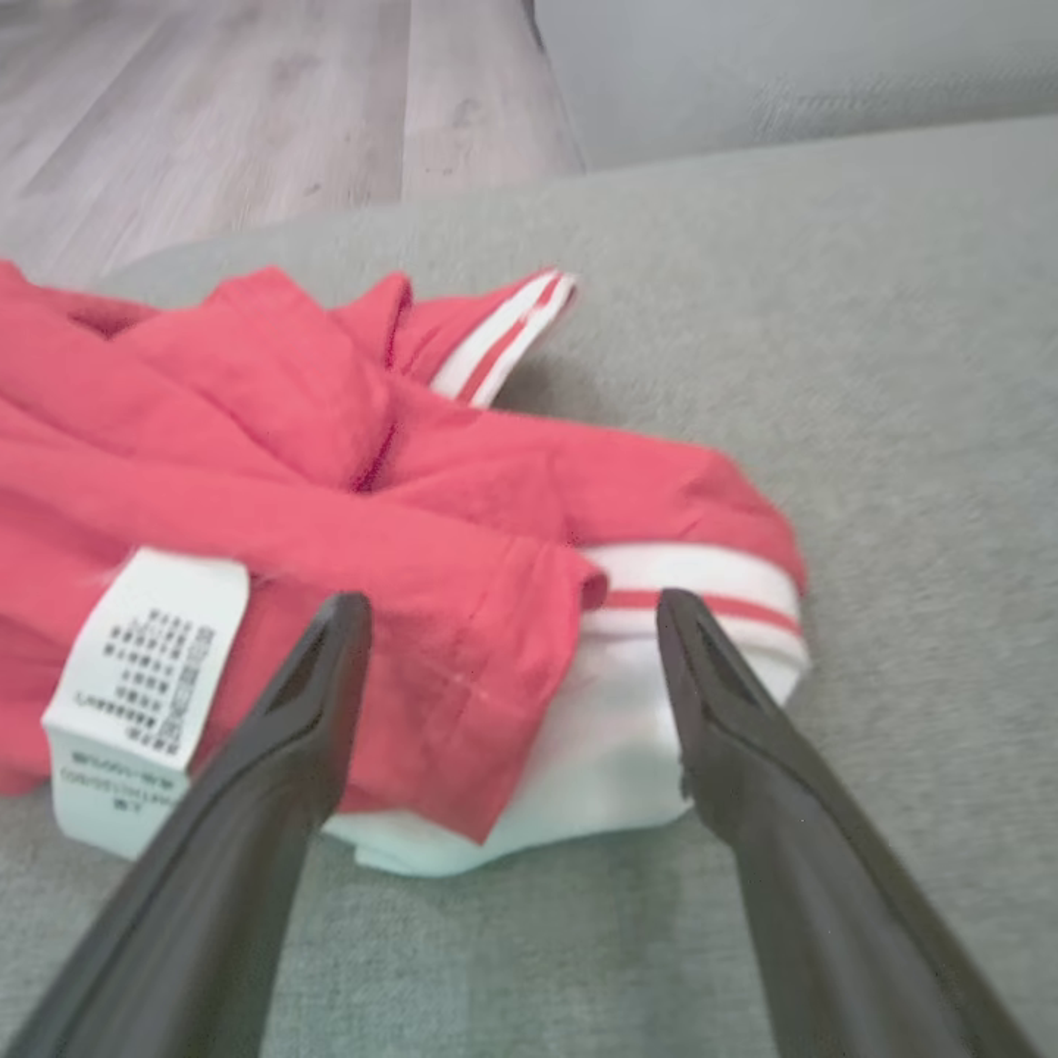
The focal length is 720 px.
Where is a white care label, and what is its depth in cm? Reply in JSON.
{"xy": [153, 678], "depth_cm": 11.3}
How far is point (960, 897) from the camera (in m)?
0.115
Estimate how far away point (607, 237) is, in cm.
25.7
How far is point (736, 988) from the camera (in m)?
0.112
